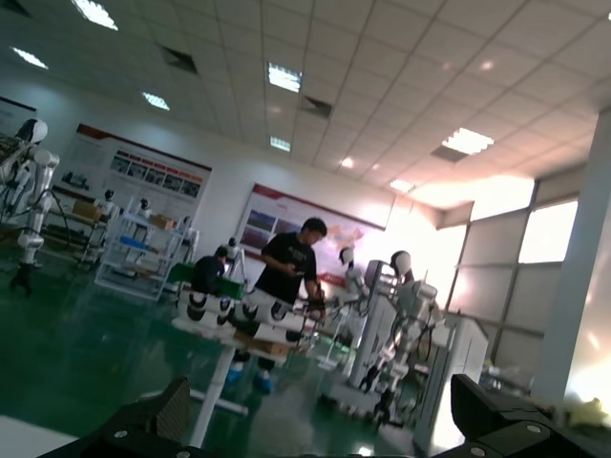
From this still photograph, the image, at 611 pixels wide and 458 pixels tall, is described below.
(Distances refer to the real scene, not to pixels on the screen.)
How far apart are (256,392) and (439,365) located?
152.8 centimetres

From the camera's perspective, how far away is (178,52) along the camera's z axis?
5029mm

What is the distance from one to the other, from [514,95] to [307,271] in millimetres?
2707

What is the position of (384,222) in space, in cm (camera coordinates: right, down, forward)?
(152.0, -15.7, 737.4)

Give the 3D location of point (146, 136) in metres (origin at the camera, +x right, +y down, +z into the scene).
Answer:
(-3.151, -1.845, 7.312)

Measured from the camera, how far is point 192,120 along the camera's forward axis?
7219 millimetres

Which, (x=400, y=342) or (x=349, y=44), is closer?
(x=400, y=342)

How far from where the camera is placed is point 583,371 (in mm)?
2918

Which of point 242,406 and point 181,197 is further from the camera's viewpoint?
point 181,197

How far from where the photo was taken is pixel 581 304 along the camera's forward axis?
2995mm

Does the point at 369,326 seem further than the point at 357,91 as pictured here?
No

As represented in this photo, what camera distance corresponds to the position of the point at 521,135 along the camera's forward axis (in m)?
4.238

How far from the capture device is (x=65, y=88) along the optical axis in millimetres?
7373

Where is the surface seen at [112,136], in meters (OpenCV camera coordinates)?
(-3.792, -1.829, 7.230)

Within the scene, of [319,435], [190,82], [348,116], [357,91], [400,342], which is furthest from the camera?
[190,82]

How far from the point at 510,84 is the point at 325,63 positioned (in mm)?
1927

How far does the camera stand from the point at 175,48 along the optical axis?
4971mm

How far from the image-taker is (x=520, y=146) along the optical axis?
4473mm

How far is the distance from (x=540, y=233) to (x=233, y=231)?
4.979 meters

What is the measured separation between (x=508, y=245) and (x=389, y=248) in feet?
7.641

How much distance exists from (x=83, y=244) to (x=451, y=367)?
5.964 metres

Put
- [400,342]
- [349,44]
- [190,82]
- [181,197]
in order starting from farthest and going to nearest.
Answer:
[181,197], [190,82], [349,44], [400,342]

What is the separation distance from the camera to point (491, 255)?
5.608m
